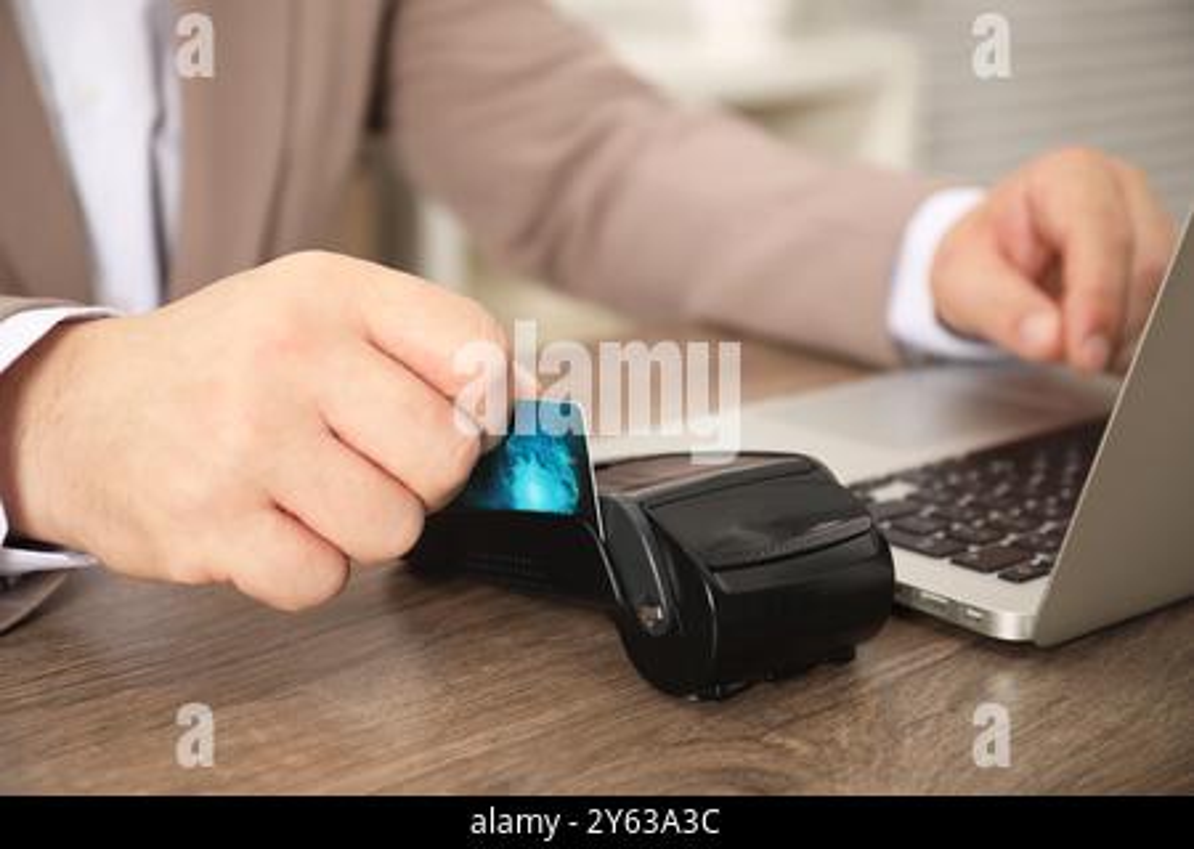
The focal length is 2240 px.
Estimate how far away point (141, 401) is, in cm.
82.7
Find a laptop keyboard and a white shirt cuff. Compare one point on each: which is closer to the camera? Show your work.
Laptop keyboard: at (988, 502), depth ≈ 95.4 cm
White shirt cuff: at (919, 282), depth ≈ 124.7 cm
Comparison: 95.4 < 124.7
Answer: laptop keyboard
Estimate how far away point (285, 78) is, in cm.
128.2
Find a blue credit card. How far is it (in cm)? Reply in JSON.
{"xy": [537, 465], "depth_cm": 83.9}
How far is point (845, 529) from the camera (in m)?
0.83
